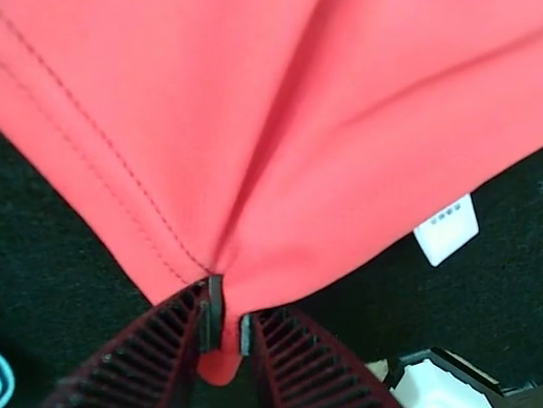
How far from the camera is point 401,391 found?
0.609 ft

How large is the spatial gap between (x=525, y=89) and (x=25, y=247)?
143 mm

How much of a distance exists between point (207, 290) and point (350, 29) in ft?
0.239

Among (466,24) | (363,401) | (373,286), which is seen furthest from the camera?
(373,286)

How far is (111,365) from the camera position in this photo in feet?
0.294

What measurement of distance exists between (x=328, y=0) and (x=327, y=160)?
38mm

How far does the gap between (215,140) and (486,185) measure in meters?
0.086

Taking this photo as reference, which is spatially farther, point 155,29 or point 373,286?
point 373,286

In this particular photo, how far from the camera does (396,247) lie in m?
0.158

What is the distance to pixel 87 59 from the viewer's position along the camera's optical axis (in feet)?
0.354

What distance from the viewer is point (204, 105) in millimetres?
116

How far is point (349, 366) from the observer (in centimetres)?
9.2

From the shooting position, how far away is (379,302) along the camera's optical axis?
6.85 inches

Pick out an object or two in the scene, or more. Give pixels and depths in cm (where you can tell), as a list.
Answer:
- red shirt [289,119]: 12.1 cm
- white label [447,228]

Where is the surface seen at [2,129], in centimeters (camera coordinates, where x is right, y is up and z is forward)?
(-6.2, 1.7, 11.1)

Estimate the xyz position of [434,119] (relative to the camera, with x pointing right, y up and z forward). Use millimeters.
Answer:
(42, 22, 125)

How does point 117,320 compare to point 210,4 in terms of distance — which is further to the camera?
point 117,320

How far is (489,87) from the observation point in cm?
12.5
